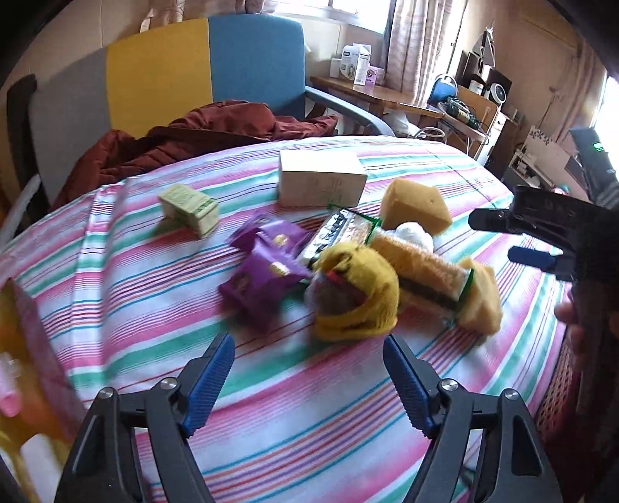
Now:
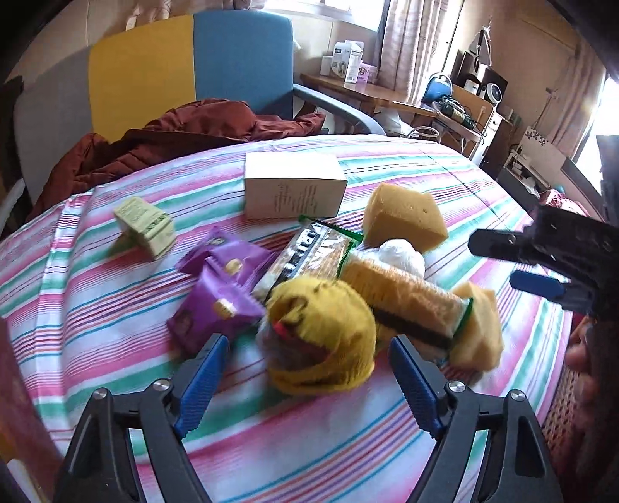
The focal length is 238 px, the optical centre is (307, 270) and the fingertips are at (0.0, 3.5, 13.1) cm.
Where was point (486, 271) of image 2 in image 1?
[487, 254]
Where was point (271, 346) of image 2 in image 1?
[323, 293]
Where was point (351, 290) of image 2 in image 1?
[379, 255]
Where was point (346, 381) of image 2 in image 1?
[377, 326]
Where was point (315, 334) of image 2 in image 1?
[358, 280]
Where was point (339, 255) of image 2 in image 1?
[364, 234]
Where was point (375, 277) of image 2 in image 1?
[395, 249]
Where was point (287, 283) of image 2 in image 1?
[332, 247]
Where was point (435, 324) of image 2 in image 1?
[443, 288]
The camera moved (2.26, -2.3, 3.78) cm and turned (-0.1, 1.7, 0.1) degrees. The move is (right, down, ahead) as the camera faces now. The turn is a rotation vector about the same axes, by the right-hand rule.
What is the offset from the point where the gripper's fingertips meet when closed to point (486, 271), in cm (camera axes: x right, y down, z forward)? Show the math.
In image 1: (487, 254)
Lens distortion: too large to triangulate
Estimated depth ≈ 23.9 cm
Right of the camera ≈ 22.6 cm
Down from the camera ≈ 0.0 cm
Offset = (right, down, depth) - fingertips = (22.6, 0.0, 23.9) - (0.0, 3.5, 13.1) = (22.6, -3.5, 10.8) cm
Would closing now pinch that exact spot? no
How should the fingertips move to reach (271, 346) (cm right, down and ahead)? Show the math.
In image 1: (323, 293)
Lens distortion: small
With the camera's turn undone = (323, 293) rotated by (0.1, -1.7, -0.1) degrees = (316, 293)
Shift in y = 293 - 346 = -53 px
Pixels from centre = 293 - 270 = 23 px
Depth = (focal length * move down - pixels from centre * move ahead) / shift = (238 * (-2.3) - 23 * 3.78) / (-53) = (-547.4 - 86.94) / (-53) = -634.34 / (-53) = 12.0 cm
Right of the camera ≈ -1.9 cm
Down from the camera ≈ 4.0 cm
Offset = (right, down, depth) - fingertips = (-1.9, 4.0, 12.0) - (0.0, 3.5, 13.1) = (-1.9, 0.5, -1.1) cm
Would closing now pinch that exact spot? yes
